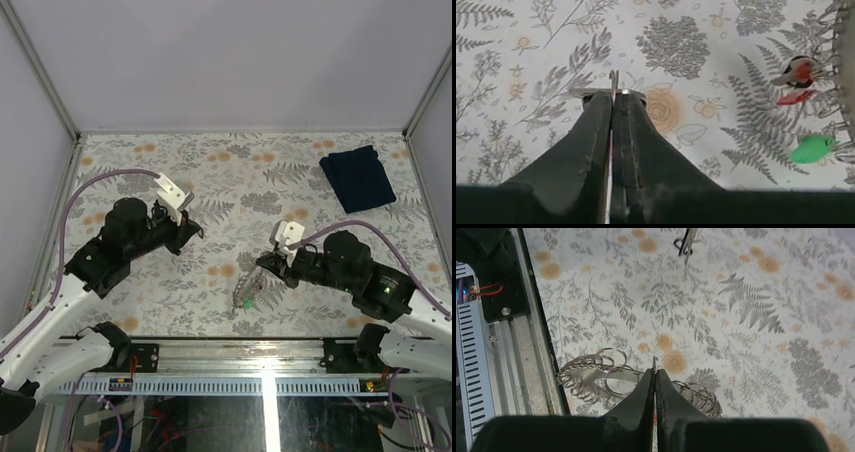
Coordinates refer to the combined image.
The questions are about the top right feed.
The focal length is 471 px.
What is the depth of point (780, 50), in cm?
40.9
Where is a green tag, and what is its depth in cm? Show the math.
Location: (814, 148)
Edges: (795, 150), (832, 147)
Apparent span = √((832 - 795)² + (150 - 147)²) = 37 px
Actual span ≈ 3.1 cm
Depth = focal length · actual span / apparent span = 471 · 3.1 / 37 = 39.5 cm
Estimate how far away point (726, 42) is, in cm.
41.0
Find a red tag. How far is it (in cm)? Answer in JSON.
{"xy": [794, 99], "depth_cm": 39.5}
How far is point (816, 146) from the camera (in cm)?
38.3
